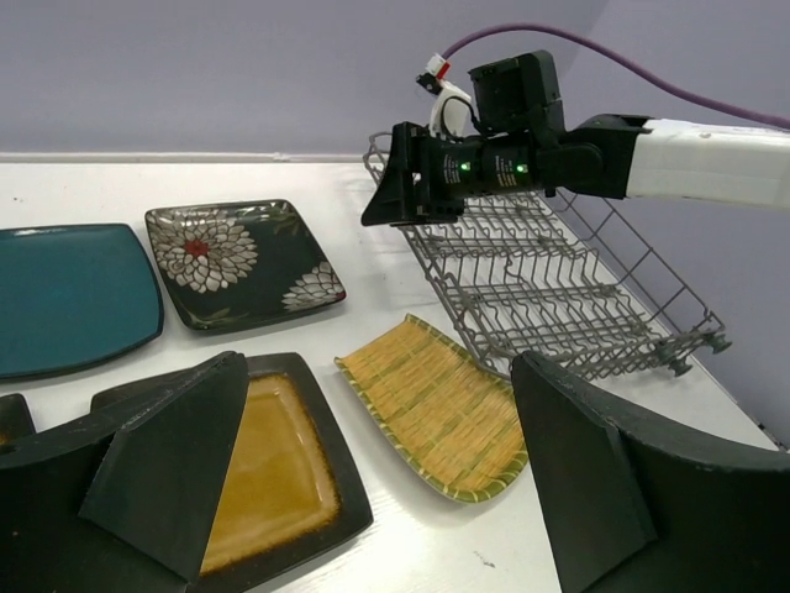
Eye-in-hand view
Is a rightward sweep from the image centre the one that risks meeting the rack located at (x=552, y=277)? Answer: yes
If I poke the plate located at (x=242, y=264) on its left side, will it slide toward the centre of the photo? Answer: yes
